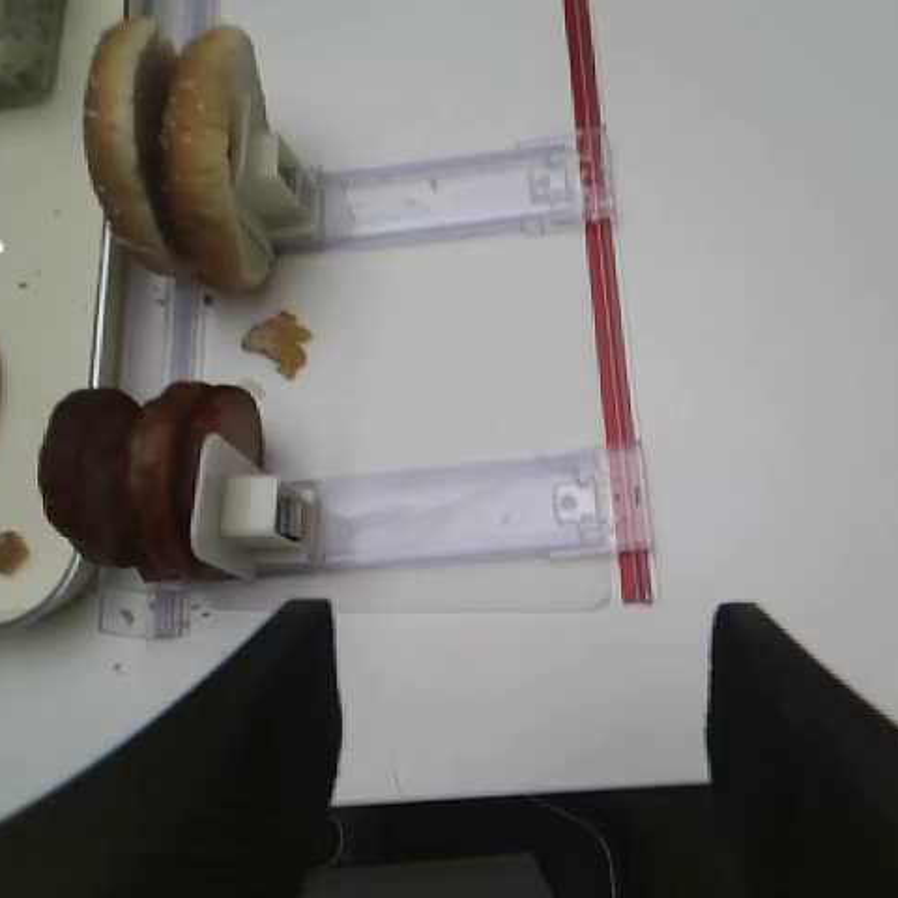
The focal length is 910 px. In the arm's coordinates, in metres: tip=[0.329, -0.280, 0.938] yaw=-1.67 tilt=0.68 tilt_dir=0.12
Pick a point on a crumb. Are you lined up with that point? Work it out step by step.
Crumb: at (2, 552)
Spot straight below the gripper: (620, 682)
Offset right in the picture ≈ -0.221 m
Offset up in the picture ≈ 0.045 m
Picture right, in the arm's axes = (cos(yaw), sin(yaw)) = (cos(-1.67), sin(-1.67)) = (-0.099, -0.995)
Picture up, in the arm's axes = (-sin(yaw), cos(yaw)) = (0.995, -0.099)
Move = offset right · picture right + offset up · picture up = -0.221 · (-0.099, -0.995) + 0.045 · (0.995, -0.099) = (0.067, 0.215) m
Goal = tip + move = (0.329, -0.280) + (0.067, 0.215) = (0.396, -0.065) m
Length of the move = √(0.067² + 0.215²) = 0.225 m
Lined up (within 0.02 m)? 0.225 ≥ 0.02, so no
